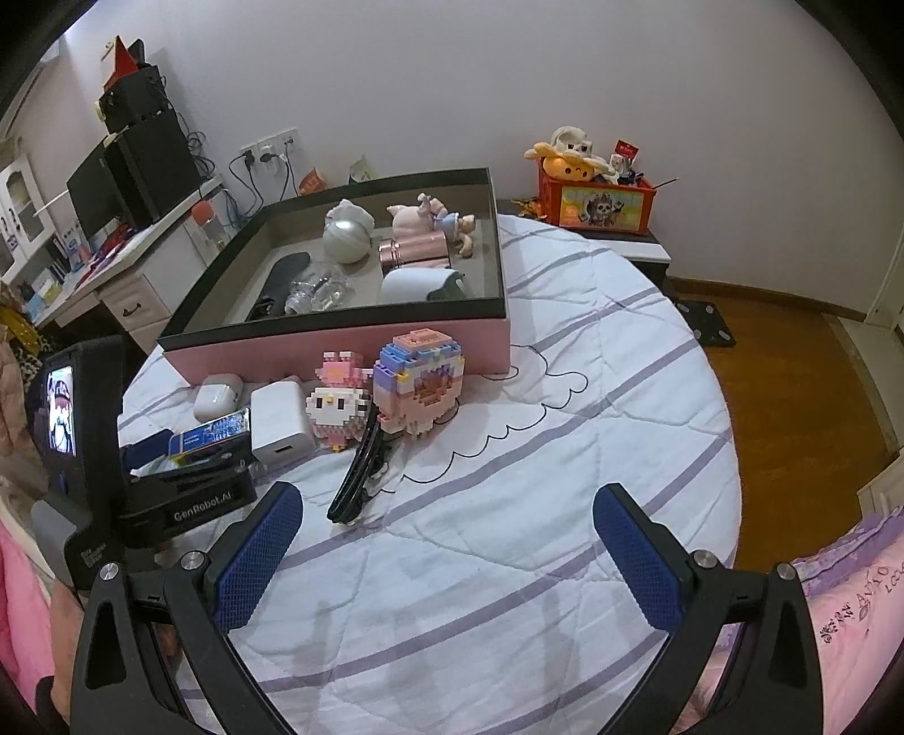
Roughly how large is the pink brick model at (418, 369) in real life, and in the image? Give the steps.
Actual span ≈ 5.8 cm
Edge pixels: (411, 434), (423, 329)
Span in the image = √((423 - 411)² + (434 - 329)²) = 106 px
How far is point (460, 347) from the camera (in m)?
0.188
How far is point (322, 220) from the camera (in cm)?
36.8
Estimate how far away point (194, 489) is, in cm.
13.7
